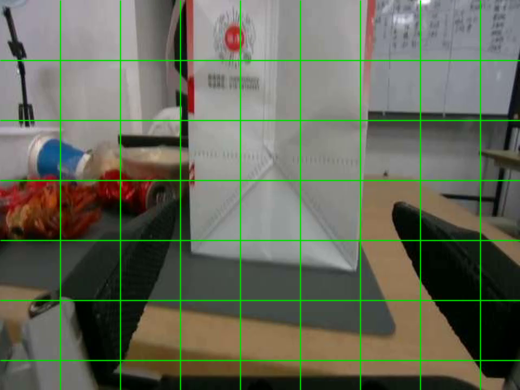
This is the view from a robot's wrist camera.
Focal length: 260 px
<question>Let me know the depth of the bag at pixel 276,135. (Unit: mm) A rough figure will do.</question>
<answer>approximately 283 millimetres</answer>
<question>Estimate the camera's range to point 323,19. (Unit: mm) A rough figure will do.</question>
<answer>approximately 252 millimetres</answer>
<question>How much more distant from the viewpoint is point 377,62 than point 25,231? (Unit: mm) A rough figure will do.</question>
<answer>approximately 1980 millimetres</answer>
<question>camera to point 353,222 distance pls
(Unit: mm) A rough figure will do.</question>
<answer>approximately 279 millimetres</answer>
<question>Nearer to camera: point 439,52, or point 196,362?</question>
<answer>point 196,362</answer>
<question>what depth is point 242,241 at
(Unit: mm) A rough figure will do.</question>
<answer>approximately 309 millimetres</answer>
